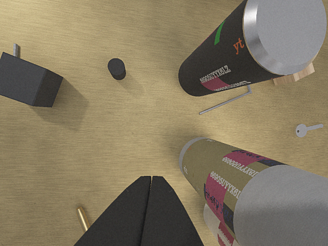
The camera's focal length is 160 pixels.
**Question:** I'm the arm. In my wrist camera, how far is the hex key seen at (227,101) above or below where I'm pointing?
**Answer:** Up 35 millimeters.

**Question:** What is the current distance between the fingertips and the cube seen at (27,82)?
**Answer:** 146 millimeters.

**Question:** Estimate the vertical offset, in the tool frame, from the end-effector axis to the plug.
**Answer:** Down 98 millimeters.

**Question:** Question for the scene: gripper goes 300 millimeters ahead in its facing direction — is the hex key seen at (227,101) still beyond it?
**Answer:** No.

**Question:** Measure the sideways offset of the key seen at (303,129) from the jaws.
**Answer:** Right 224 millimeters.

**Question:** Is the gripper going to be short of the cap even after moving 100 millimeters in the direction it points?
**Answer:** No.

